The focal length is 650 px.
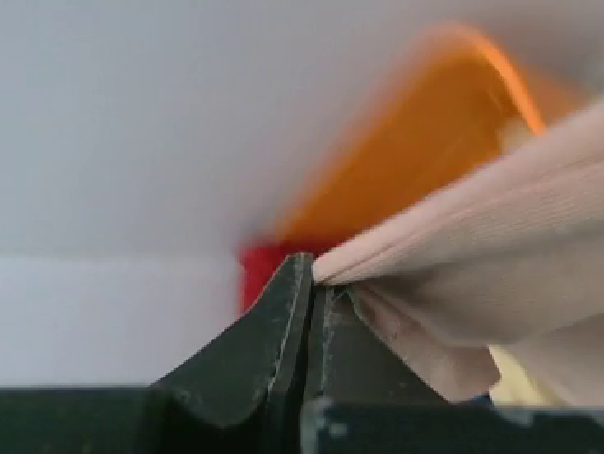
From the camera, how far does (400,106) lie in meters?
0.473

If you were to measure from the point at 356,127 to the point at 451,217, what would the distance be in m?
0.389

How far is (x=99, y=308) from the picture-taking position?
1.957 ft

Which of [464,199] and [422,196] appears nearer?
[464,199]

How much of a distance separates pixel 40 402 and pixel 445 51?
42.1 cm

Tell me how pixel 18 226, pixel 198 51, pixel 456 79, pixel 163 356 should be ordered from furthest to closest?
pixel 163 356 > pixel 18 226 > pixel 456 79 > pixel 198 51

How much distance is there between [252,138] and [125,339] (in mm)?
225

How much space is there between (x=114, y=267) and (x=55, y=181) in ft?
0.449

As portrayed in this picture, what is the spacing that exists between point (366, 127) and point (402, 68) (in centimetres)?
5.6

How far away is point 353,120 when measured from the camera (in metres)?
0.506

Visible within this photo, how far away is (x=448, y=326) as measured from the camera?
152mm

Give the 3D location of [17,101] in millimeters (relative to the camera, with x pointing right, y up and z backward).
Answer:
(-182, 81, -421)

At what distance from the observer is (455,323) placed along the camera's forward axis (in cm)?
15.0

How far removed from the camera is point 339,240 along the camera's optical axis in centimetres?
64.0

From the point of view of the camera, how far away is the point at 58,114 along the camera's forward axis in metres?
0.440

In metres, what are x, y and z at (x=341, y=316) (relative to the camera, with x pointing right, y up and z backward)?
(0.007, -0.015, -0.106)

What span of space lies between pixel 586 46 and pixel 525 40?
0.185ft

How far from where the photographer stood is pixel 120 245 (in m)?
0.613

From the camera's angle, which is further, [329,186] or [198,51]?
[329,186]

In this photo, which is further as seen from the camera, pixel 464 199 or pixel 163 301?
pixel 163 301

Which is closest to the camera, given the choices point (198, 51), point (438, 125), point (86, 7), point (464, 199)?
point (464, 199)

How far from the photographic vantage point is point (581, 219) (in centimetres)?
12.0

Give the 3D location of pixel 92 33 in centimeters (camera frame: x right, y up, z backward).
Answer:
(-12.2, 11.4, -38.1)
